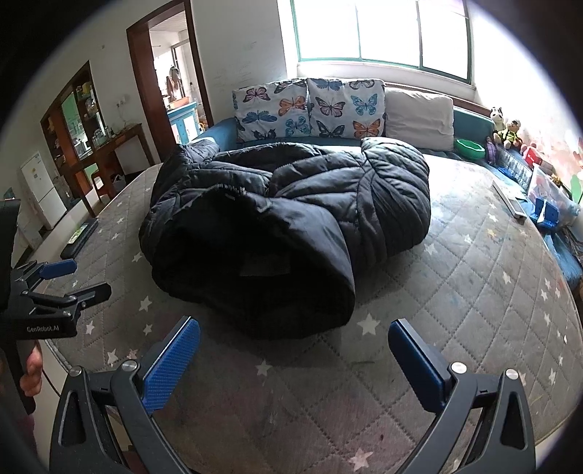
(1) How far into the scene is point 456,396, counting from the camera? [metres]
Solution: Roughly 0.046 m.
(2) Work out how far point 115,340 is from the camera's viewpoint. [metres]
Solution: Roughly 0.227 m.
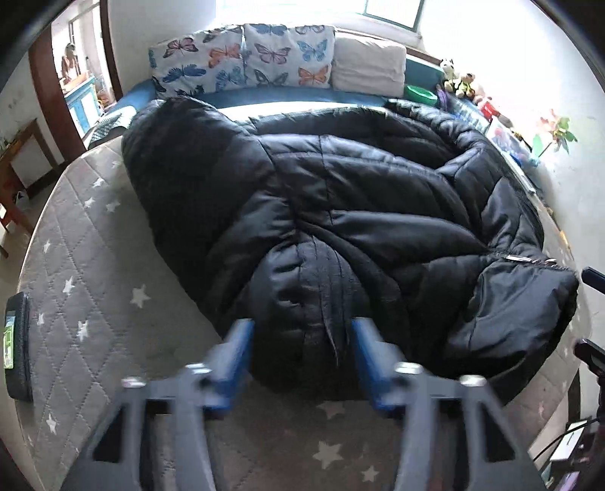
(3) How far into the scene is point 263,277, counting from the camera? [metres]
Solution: Roughly 0.122 m.
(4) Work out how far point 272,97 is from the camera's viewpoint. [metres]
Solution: Roughly 1.094 m.
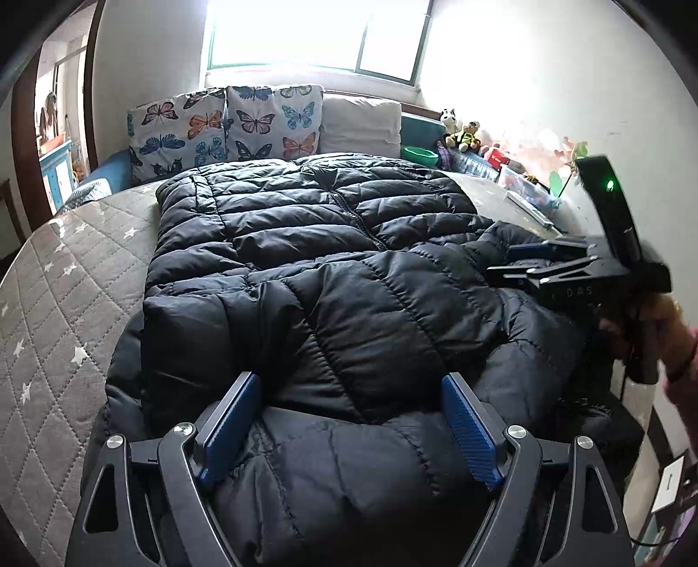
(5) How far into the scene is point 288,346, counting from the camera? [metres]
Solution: Roughly 0.131 m.
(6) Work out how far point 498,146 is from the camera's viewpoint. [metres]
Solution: Roughly 1.520 m.
